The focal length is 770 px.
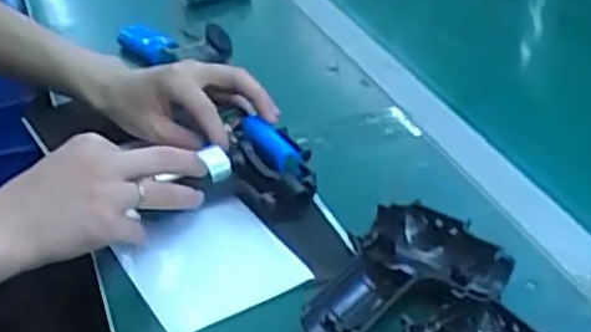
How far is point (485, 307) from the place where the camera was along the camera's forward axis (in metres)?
0.481

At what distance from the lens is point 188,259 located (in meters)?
0.567

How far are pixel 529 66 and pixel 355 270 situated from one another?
3.546 feet

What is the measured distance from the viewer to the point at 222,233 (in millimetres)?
579

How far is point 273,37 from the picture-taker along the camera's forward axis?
36.84 inches

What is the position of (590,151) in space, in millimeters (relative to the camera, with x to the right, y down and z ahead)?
(562, -25, 1539)

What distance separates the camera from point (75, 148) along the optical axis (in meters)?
0.532

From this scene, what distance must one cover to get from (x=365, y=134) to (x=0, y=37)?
350 millimetres

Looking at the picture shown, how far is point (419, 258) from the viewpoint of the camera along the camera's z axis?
1.785ft

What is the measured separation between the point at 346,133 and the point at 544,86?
3.004 feet

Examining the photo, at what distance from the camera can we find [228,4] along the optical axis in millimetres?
983

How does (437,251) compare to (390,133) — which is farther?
(390,133)

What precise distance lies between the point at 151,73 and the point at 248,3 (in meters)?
0.374

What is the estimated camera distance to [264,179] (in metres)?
0.587

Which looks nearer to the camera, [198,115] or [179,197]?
[179,197]

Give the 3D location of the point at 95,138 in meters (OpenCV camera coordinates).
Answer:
(-0.139, -0.019, 0.529)

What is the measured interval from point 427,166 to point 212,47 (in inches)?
11.77

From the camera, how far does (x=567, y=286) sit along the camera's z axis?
1.716 feet

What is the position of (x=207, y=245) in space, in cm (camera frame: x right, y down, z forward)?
(-6.7, 6.0, 57.4)

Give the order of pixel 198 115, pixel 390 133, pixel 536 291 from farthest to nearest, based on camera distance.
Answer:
1. pixel 390 133
2. pixel 198 115
3. pixel 536 291

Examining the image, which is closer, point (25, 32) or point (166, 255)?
point (166, 255)

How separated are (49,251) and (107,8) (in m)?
0.695

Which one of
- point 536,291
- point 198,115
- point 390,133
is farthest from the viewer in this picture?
point 390,133
